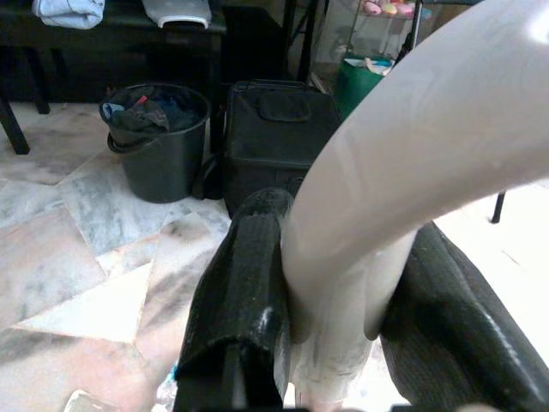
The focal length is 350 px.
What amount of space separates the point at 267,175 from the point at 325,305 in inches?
31.76

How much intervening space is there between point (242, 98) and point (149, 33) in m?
0.327

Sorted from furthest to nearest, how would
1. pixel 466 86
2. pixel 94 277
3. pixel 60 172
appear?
pixel 60 172, pixel 94 277, pixel 466 86

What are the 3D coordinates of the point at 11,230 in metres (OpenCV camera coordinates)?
(-0.671, 0.080, 0.874)

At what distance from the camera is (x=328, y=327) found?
0.067 m

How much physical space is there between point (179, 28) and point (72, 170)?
0.540 metres

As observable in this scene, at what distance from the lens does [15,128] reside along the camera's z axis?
101.4cm

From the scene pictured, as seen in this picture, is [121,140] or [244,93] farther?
[244,93]

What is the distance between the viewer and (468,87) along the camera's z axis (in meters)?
0.063

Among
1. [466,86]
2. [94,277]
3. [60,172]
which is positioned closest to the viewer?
[466,86]

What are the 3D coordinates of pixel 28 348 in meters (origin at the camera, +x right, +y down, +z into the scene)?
(-0.500, 0.302, 0.697)

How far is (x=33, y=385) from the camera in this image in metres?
0.653

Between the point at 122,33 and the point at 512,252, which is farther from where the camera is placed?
the point at 512,252

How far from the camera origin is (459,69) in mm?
65

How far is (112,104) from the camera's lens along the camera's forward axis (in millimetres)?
872

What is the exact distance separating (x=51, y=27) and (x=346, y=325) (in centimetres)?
102.8

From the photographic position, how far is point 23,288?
77.9 cm

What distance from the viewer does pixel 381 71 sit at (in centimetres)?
132.9

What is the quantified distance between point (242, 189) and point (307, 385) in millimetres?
818

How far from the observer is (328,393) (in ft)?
0.305

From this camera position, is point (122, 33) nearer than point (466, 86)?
No

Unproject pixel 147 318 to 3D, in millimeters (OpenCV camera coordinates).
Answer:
(-287, 266, 768)

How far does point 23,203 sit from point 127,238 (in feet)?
1.018
